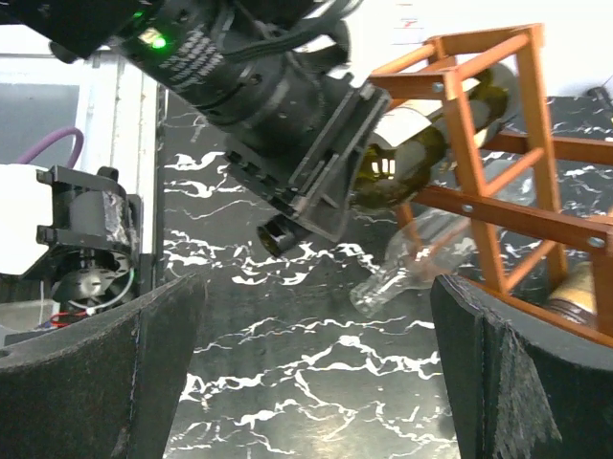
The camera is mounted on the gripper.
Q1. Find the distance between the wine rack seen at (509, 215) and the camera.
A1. 11.9 inches

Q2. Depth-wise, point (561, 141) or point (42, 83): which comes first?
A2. point (561, 141)

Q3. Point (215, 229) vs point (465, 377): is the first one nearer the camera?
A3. no

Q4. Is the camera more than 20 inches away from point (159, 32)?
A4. no

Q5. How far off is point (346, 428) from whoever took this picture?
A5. 15.6 inches

